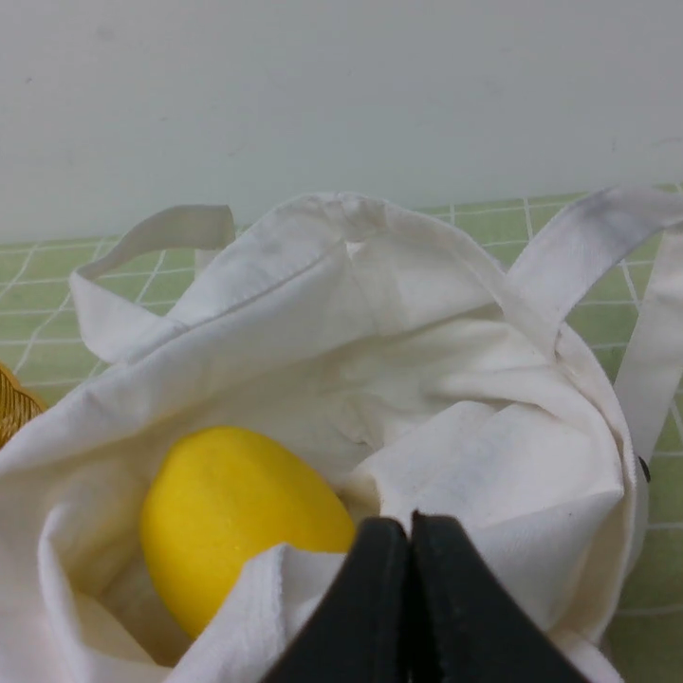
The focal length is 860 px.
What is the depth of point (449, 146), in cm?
59.0
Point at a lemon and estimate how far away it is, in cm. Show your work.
Pixel: (237, 499)
Endpoints: (146, 561), (311, 468)
Size in pixels = sqrt((311 - 146)**2 + (561 - 468)**2) = 189 px
Real size ~ 6.2 cm
Distance = focal length * real size / size in pixels = 860 * 6.2 / 189 = 28.2 cm
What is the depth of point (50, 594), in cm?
22.6
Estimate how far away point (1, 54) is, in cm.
56.0
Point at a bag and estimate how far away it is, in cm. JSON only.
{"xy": [351, 340], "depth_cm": 35.8}
